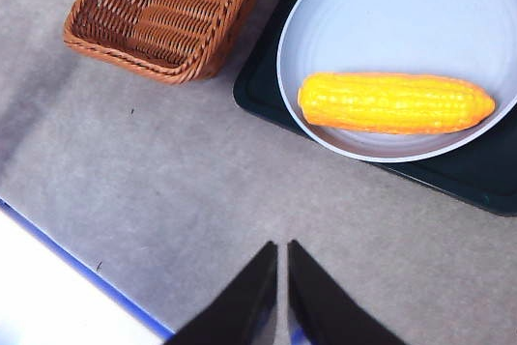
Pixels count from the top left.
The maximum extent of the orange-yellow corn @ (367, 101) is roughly 13 centimetres.
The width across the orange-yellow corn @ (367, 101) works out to 4 centimetres.
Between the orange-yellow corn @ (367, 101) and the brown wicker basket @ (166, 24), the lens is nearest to the orange-yellow corn.
